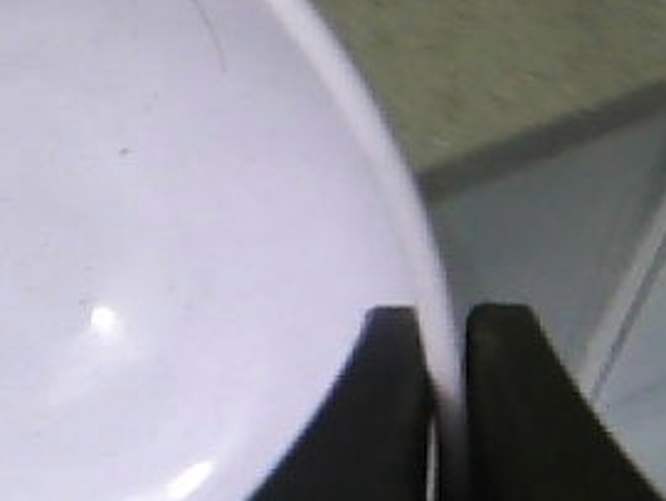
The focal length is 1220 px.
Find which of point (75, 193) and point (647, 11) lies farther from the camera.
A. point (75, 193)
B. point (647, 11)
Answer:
B.
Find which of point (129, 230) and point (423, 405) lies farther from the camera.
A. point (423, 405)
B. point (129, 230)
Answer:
B.
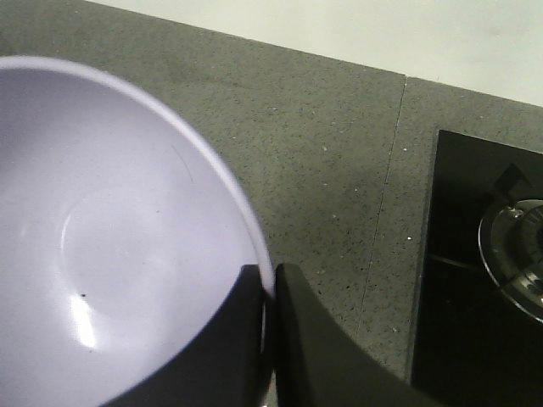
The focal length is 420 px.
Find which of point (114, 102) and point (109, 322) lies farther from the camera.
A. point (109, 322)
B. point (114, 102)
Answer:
A.
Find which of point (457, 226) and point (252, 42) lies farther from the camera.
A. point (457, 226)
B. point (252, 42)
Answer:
B.
